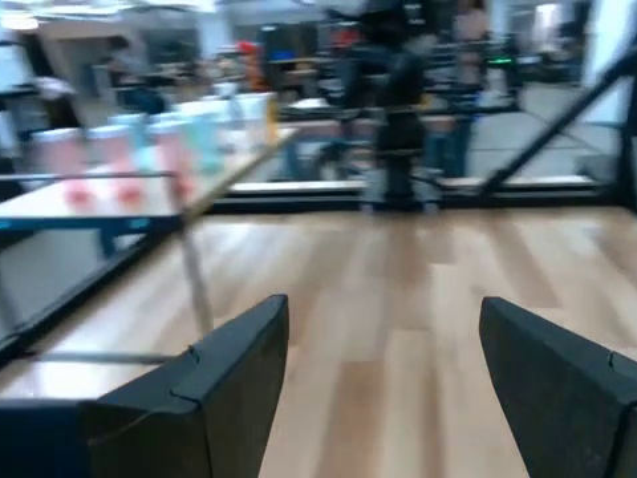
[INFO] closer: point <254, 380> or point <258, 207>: point <254, 380>
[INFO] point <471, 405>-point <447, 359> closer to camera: point <471, 405>
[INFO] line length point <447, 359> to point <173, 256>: 424 millimeters
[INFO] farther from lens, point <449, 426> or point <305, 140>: point <305, 140>
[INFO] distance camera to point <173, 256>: 635 millimeters
